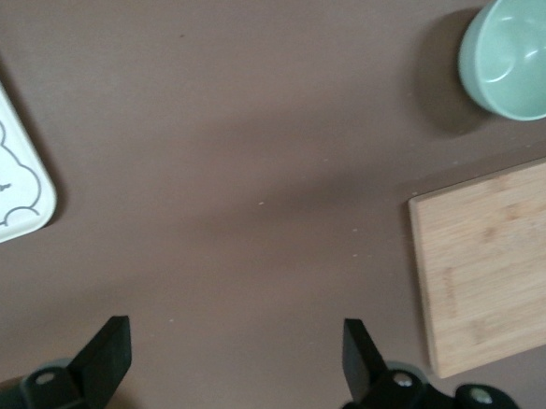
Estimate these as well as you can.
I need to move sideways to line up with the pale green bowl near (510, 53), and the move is 9.9 inches to the right.
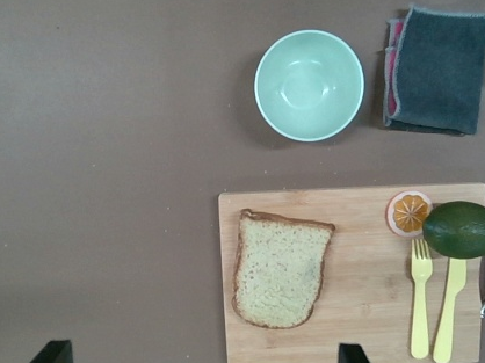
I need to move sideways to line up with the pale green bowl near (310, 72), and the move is 3.8 inches to the right.
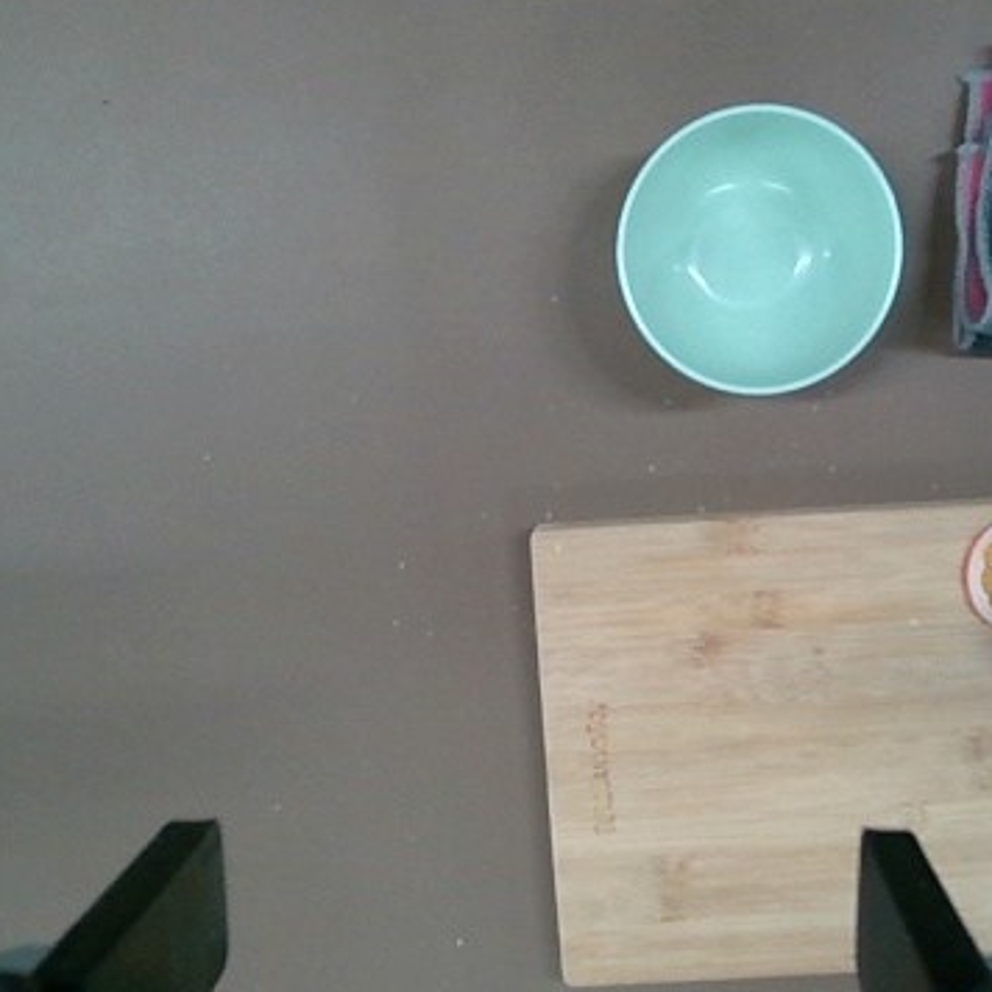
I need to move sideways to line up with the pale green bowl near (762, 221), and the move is 3.0 inches to the right.
